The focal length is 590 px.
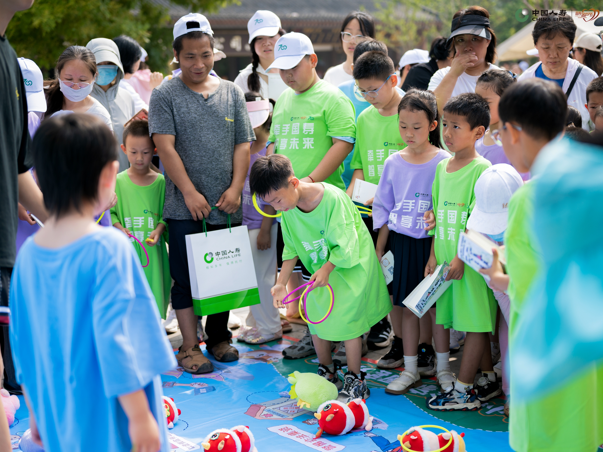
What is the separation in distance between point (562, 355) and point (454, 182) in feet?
6.19

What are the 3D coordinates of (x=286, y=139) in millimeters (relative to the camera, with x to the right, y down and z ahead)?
(-98, -573, 3903)

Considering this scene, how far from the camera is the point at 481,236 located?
188cm

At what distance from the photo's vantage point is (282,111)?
3.96 metres

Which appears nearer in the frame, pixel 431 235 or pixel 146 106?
pixel 431 235

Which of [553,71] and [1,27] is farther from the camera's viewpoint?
[553,71]

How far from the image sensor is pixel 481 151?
3.42 metres

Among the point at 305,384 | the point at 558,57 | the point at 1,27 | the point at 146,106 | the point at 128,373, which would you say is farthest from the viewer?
the point at 146,106

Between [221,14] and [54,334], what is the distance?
17795mm

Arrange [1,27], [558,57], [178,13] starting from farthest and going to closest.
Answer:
1. [178,13]
2. [558,57]
3. [1,27]

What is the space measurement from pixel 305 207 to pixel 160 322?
68.3 inches

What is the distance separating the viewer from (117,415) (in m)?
1.58

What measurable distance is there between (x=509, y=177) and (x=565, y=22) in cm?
178

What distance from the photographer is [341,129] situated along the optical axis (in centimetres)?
378

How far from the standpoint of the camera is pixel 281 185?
3.05 metres

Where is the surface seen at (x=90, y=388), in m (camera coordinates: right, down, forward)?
(-0.57, 0.44, 1.58)

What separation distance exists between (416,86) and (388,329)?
1869mm

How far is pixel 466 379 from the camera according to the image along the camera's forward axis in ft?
10.3

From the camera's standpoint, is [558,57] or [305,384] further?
[558,57]

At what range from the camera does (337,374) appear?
3.45 m

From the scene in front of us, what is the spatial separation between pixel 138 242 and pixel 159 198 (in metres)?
0.33

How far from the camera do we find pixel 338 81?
5.21 metres

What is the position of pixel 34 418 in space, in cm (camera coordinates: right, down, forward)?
(-78, 56, 173)
